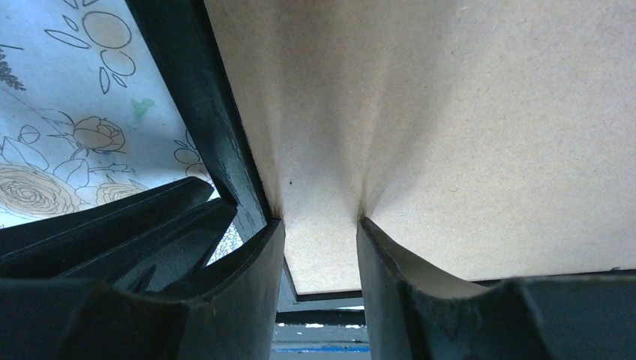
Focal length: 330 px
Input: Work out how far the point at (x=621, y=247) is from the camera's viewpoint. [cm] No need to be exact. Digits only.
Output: 18
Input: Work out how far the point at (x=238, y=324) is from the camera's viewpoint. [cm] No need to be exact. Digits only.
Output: 7
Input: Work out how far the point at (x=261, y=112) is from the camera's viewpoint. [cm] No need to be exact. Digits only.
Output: 10
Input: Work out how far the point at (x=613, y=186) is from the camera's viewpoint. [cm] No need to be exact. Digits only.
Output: 14
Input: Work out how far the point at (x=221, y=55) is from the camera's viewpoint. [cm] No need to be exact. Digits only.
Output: 9
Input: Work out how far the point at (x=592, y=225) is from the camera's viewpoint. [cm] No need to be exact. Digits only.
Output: 16
